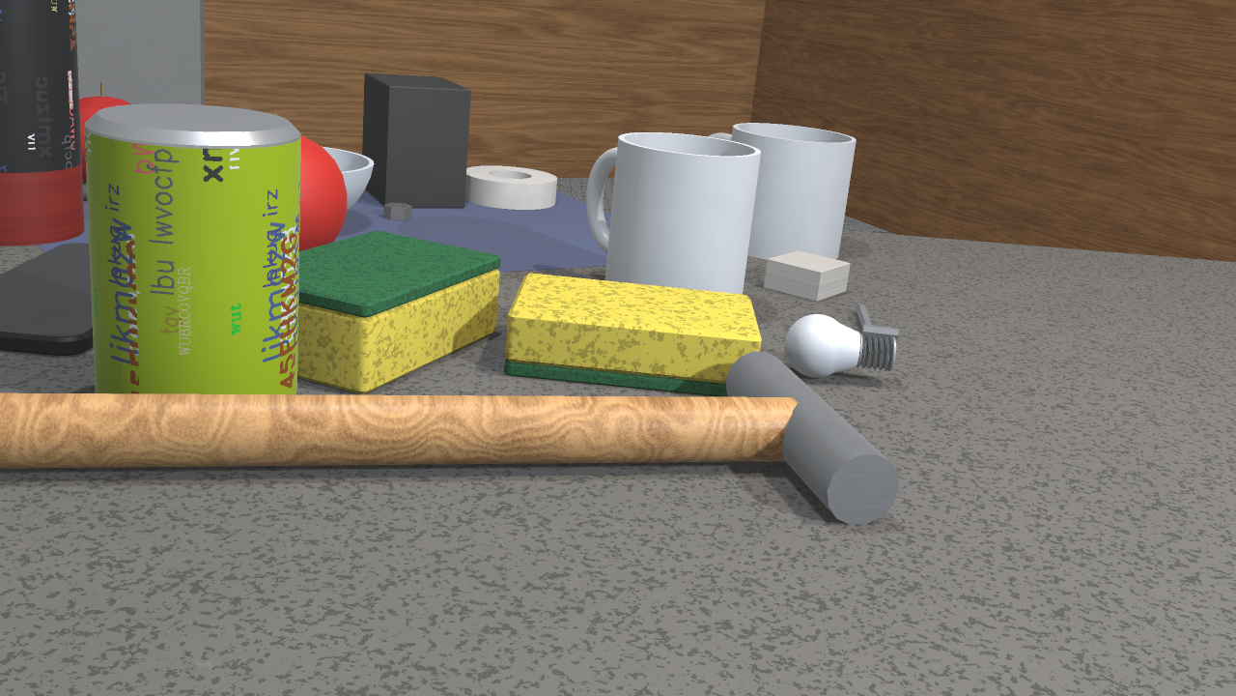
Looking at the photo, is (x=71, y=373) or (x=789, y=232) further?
(x=789, y=232)

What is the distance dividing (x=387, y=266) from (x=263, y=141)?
12.5 cm

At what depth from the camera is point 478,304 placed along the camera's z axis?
564 mm

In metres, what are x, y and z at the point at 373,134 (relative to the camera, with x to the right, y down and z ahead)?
(-0.175, -0.152, 0.858)

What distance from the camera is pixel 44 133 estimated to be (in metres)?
0.649

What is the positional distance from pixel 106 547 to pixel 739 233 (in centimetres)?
36.6

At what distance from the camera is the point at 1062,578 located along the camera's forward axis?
1.296 feet

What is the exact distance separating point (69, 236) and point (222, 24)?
3430mm

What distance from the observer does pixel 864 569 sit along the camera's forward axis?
1.271 ft

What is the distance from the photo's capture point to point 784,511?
424 mm

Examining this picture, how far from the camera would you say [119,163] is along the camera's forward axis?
408 millimetres

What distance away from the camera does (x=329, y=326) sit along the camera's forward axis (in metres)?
0.489

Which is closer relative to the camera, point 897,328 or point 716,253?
point 716,253

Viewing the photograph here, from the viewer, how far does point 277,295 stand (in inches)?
17.41

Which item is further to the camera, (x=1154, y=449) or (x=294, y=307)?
(x=1154, y=449)

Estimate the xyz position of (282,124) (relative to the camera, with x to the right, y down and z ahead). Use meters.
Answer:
(-0.123, -0.082, 0.440)

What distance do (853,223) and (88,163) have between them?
3.948 meters
